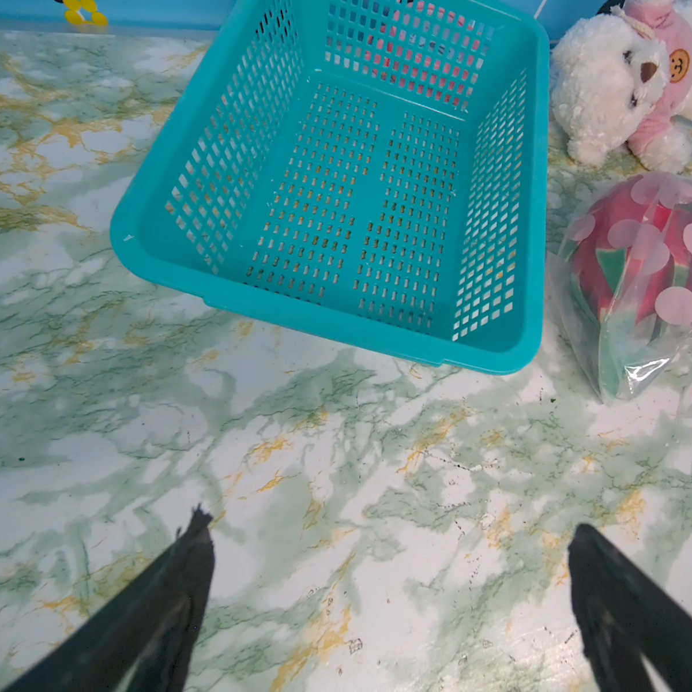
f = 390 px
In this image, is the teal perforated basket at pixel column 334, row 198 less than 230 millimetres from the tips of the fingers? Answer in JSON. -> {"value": false}
